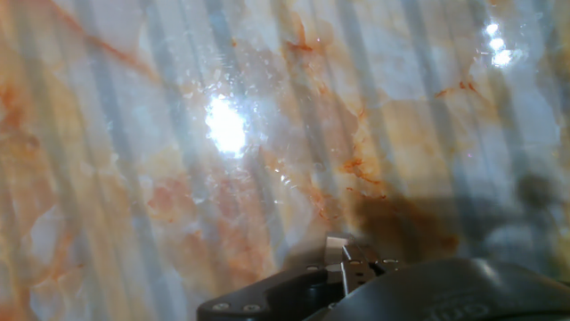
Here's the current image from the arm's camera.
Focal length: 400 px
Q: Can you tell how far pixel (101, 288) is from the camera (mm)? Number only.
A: 287
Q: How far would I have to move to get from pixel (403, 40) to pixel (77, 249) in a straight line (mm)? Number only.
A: 276
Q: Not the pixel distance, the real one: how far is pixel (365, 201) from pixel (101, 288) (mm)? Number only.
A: 198
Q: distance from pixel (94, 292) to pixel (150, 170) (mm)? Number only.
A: 95
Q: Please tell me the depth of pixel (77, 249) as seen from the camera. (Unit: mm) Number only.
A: 287
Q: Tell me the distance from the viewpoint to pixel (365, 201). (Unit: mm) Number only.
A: 289
